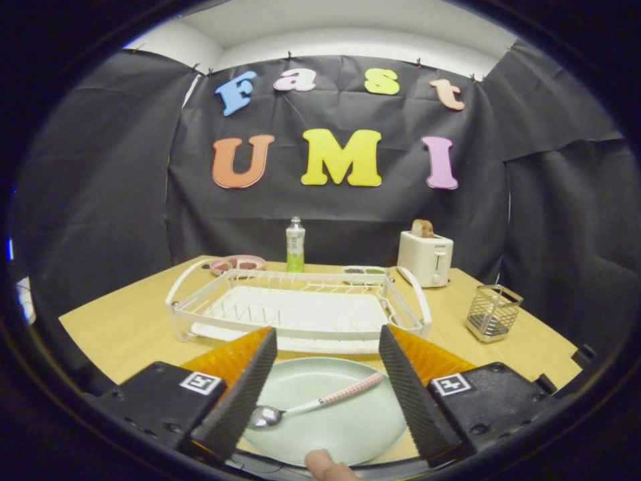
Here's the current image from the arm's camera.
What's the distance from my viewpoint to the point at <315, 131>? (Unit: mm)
868 mm
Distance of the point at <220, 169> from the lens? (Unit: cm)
91.1 cm
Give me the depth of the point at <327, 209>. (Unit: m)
0.904 m
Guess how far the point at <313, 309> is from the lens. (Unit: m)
0.461 m
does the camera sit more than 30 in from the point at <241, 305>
no
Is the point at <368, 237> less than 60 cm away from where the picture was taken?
no
